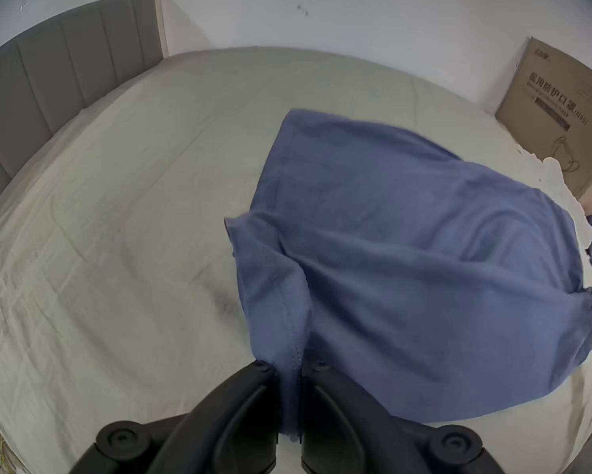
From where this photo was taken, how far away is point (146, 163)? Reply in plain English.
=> The image puts point (146, 163) at a depth of 0.218 m.
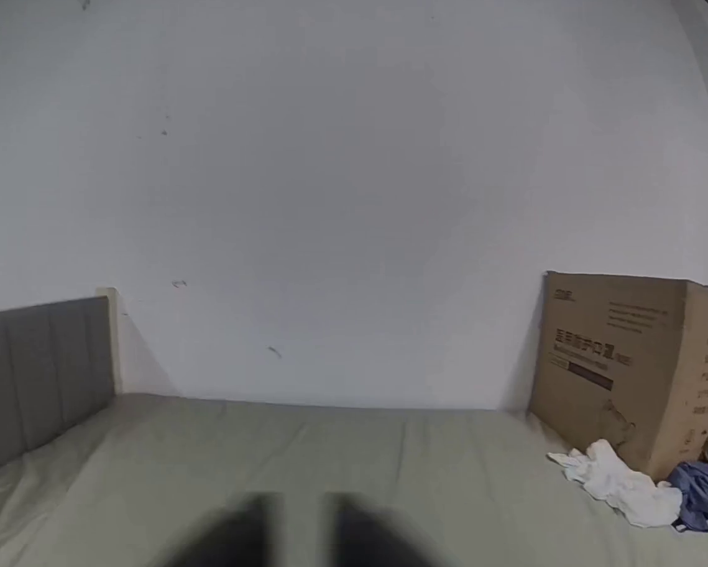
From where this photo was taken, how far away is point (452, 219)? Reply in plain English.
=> The image puts point (452, 219) at a depth of 1.134 m.
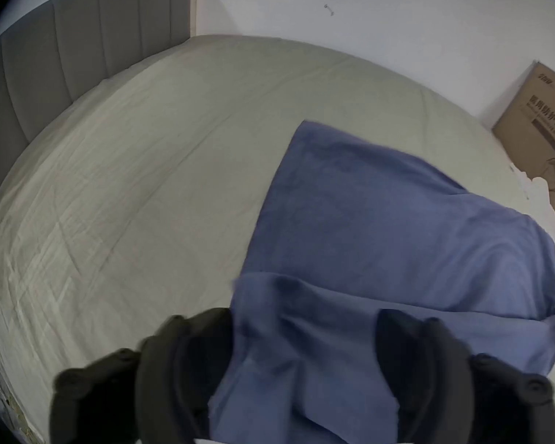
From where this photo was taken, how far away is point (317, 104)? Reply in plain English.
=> The image puts point (317, 104) at a depth of 0.298 m.
